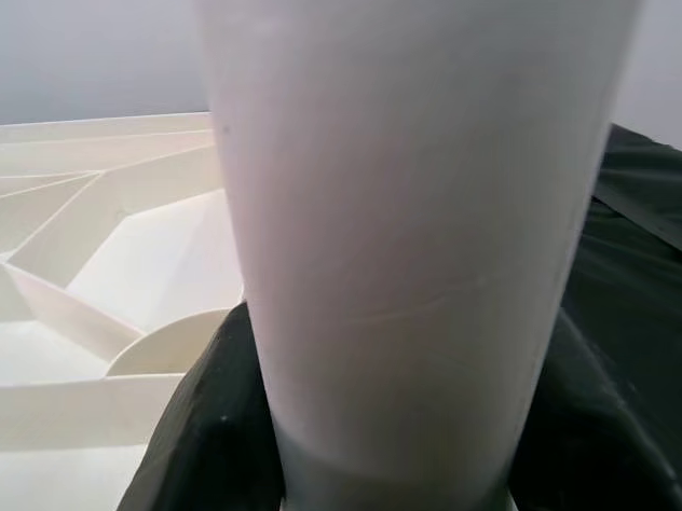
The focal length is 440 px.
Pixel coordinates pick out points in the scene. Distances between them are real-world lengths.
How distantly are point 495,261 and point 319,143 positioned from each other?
0.084ft

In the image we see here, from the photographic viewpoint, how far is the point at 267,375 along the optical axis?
0.060 m

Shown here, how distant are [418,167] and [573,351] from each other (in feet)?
0.119

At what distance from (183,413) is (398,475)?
2.9 cm

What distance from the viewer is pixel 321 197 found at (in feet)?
0.169

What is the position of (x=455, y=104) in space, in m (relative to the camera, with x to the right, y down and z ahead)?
(0.012, -0.015, 0.044)

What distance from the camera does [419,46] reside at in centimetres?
4.3

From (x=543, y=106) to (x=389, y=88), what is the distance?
0.055 feet

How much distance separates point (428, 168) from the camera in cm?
4.8

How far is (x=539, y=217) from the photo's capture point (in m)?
0.052

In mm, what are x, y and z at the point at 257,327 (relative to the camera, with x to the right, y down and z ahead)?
(-11, 10, 60)

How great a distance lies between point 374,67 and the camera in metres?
0.044

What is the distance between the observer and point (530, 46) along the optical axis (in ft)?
0.142

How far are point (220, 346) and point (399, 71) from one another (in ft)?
0.148

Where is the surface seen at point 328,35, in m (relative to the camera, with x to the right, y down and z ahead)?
(-0.001, -0.022, 0.044)

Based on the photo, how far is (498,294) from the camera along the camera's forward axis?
0.184ft

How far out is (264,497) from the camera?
61 millimetres
